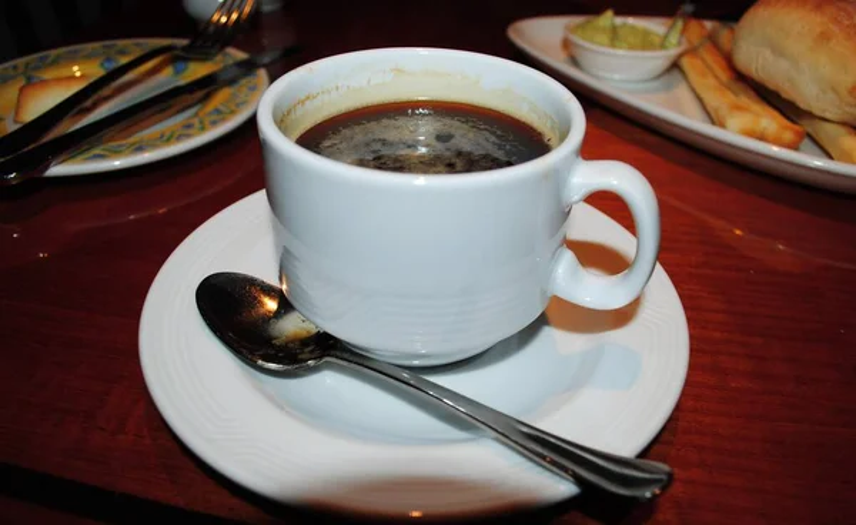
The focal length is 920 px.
Tell me which of the white coffee cup and the small white bowl sits nearer to the lens. The white coffee cup
Tell me which of the white saucer and the food on plate @ (731, 93) sits nearer to the lens. The white saucer
Tell me which of point (415, 99) and point (335, 204) sits nearer to the lens. Point (335, 204)
Tell me which of point (676, 146) and point (66, 430) sits nearer to the lens. Point (66, 430)
What distance is the metal spoon from the camera at? 27.5 cm
